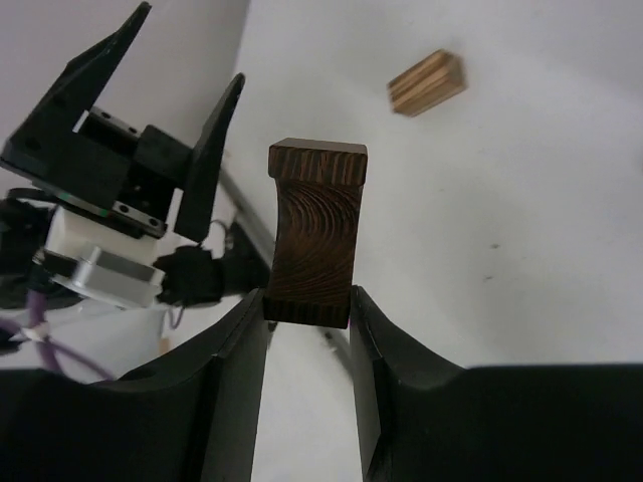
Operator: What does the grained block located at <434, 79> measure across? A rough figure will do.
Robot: 4 cm
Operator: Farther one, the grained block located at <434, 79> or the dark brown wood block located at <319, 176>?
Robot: The grained block
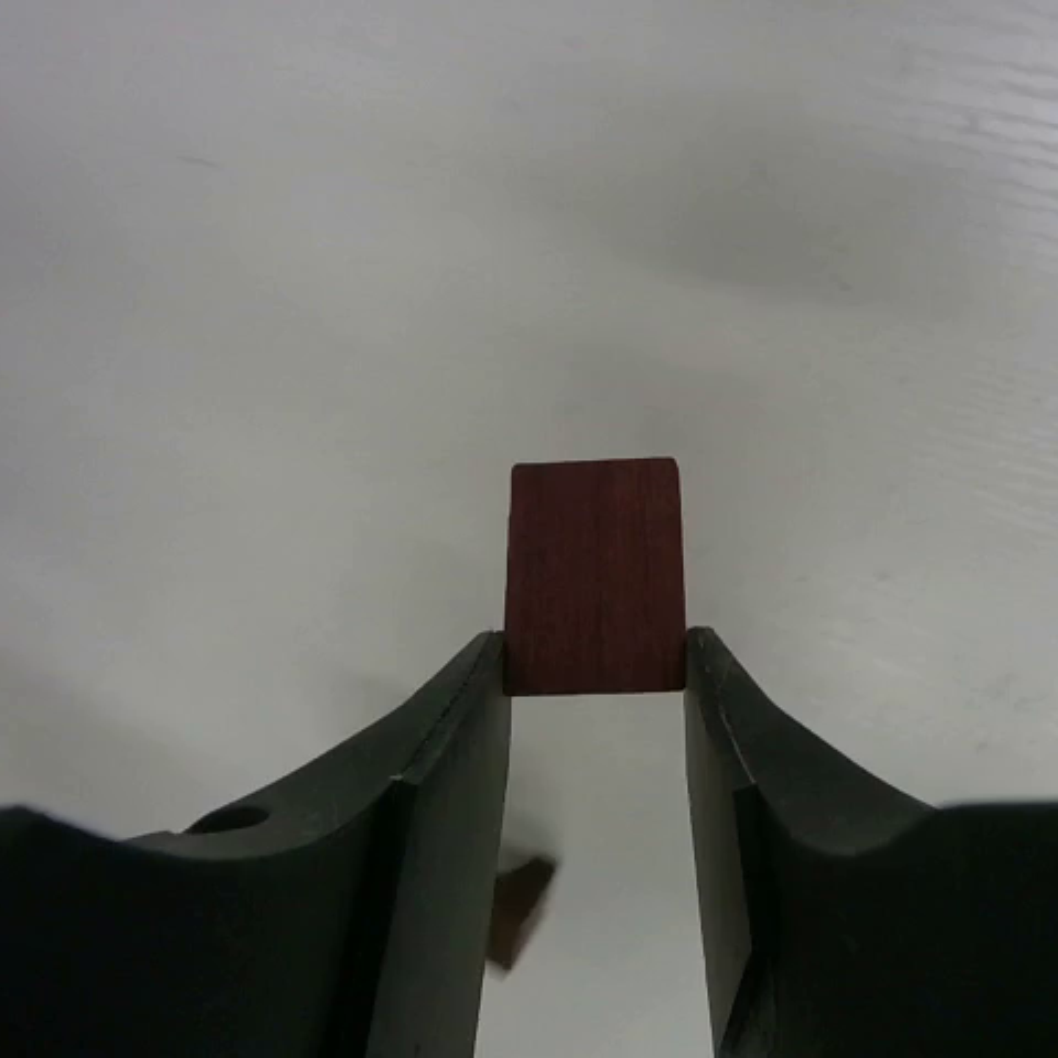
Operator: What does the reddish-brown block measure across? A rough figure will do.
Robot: 3 cm
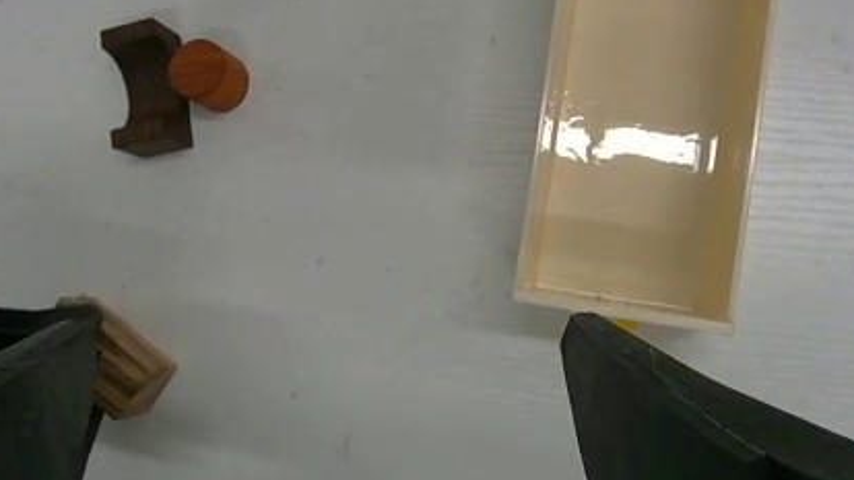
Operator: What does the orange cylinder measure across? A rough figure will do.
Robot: 3 cm
